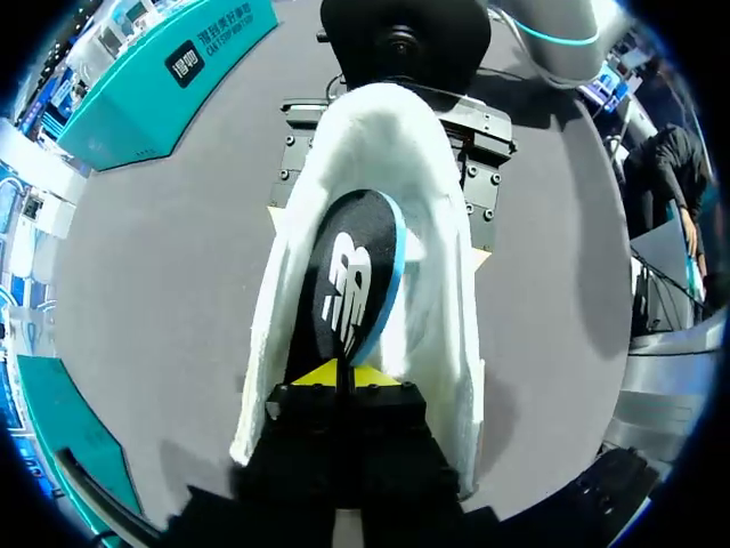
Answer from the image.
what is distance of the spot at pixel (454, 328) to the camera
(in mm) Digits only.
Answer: 78
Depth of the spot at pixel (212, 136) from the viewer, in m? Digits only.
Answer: 0.203
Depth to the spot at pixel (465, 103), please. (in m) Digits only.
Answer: 0.091
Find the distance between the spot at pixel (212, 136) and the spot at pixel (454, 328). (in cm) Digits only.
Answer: 29.0
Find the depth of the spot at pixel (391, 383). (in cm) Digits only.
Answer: 9.1
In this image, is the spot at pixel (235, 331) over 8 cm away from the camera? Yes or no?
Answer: yes
